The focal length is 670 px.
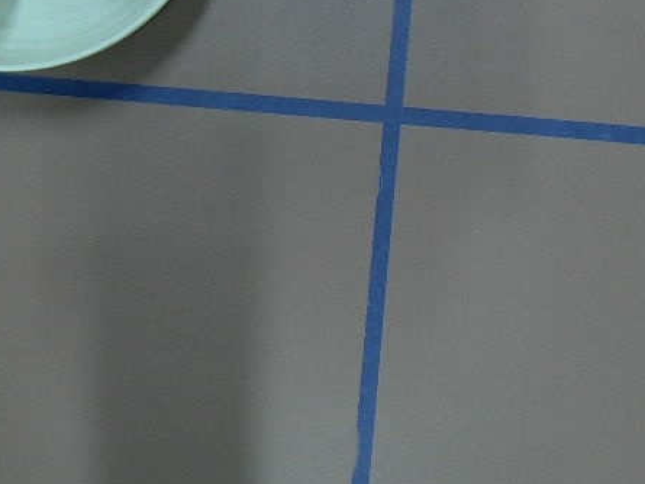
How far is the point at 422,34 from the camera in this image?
387 mm

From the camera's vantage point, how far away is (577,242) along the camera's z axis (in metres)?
0.386

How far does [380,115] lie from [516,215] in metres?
0.098

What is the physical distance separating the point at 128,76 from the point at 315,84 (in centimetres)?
10.8

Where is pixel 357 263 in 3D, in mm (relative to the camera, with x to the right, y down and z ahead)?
(20, 12, 387)

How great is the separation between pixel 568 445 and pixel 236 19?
12.33 inches

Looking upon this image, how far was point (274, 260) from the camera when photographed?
0.388 metres

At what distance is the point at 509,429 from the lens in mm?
386

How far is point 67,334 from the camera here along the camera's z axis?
38.9cm

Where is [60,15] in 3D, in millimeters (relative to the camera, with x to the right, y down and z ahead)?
(-148, -128, 381)

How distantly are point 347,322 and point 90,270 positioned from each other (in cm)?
15.1

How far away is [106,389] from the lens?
1.274 feet

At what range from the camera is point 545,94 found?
1.267 ft

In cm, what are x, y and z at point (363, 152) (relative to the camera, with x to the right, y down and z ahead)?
(2.3, -5.2, 38.7)

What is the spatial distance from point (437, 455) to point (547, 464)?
0.065m

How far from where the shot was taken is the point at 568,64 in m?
0.386

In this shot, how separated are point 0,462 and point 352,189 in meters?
0.259

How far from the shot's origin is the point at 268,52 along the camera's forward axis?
388 millimetres
